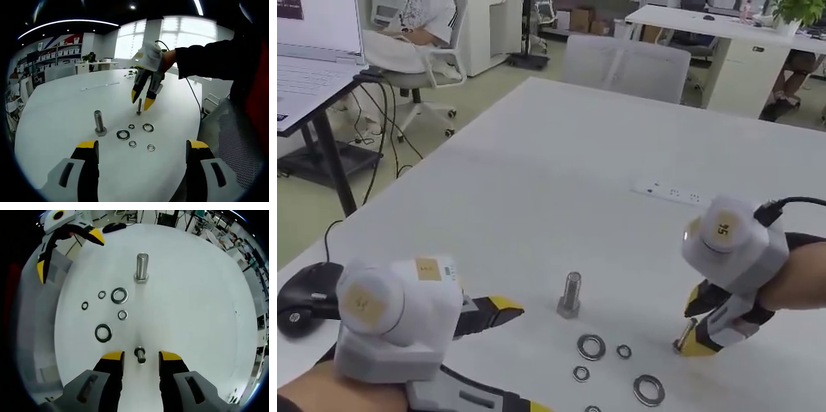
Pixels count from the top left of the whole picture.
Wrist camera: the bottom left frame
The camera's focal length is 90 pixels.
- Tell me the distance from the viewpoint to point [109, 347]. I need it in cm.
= 15.3
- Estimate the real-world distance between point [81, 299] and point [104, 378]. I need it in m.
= 0.182
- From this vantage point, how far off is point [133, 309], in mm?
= 172
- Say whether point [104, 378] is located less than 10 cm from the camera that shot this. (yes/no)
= yes
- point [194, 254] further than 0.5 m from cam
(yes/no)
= no
